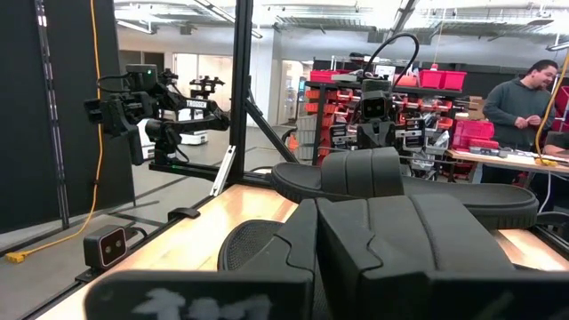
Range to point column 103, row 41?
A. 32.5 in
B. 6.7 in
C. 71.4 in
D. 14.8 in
C
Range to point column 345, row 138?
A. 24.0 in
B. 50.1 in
A
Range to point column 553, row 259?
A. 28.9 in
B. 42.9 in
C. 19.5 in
C
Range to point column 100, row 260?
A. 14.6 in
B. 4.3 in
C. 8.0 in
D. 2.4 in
A
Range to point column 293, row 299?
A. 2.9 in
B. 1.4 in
B
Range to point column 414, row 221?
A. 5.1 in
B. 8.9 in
A
